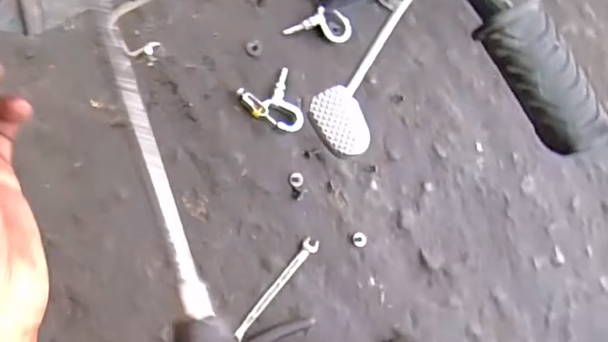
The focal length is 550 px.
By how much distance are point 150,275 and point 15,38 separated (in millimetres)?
302

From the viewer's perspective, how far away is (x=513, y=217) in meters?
0.70

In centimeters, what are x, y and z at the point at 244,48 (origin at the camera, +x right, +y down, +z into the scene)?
(-7.0, -14.2, 62.8)

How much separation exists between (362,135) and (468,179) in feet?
1.25

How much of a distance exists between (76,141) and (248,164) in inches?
7.47

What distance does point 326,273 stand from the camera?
631 mm

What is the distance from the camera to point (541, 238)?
70.5 cm

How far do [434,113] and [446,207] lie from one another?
0.370ft

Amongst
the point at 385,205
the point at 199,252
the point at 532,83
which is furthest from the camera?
the point at 385,205

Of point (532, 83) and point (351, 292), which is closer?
point (532, 83)

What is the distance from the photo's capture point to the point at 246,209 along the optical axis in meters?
0.62

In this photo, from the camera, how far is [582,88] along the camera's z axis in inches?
14.34

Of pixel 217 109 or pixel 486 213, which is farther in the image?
pixel 486 213

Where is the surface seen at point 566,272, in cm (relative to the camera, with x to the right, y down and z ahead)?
(29.7, 11.7, 70.5)

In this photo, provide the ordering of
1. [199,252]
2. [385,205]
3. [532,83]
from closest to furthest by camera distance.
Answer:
1. [532,83]
2. [199,252]
3. [385,205]

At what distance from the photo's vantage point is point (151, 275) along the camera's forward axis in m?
0.58

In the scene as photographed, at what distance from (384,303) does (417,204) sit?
0.392 feet

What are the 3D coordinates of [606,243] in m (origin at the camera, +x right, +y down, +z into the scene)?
(0.352, 0.085, 0.730)

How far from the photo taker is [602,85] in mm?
756

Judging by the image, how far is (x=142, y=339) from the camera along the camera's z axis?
0.58 metres

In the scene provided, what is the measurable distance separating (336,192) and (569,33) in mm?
379

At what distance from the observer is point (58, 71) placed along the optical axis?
569mm
